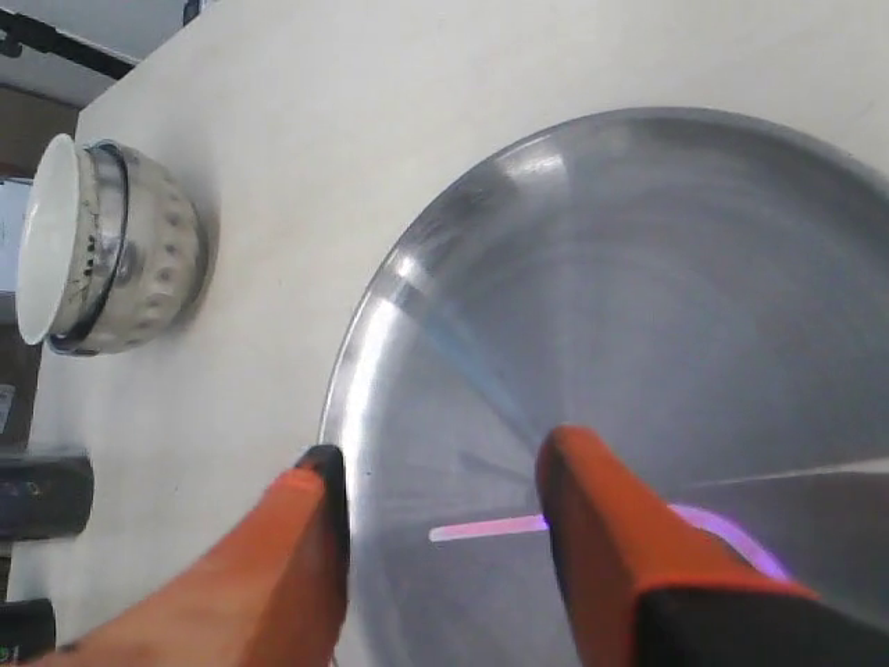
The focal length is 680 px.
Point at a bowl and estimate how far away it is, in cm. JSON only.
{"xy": [118, 250], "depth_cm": 39.1}
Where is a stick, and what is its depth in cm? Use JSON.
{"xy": [486, 528], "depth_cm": 25.9}
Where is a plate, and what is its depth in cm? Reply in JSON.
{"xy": [627, 264], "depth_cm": 23.4}
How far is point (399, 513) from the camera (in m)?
0.29
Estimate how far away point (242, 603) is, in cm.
7.1
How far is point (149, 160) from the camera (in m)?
0.43
